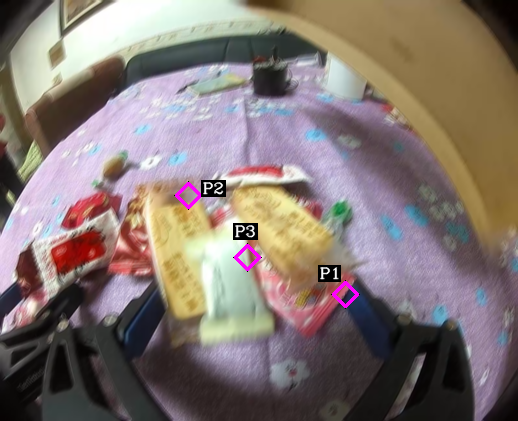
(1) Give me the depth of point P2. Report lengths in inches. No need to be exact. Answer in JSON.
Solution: {"answer_in": 5}
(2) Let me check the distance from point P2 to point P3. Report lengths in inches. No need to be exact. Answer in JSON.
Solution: {"answer_in": 2}
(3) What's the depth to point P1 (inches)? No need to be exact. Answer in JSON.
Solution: {"answer_in": 4}
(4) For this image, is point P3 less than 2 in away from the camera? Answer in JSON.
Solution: {"answer": false}
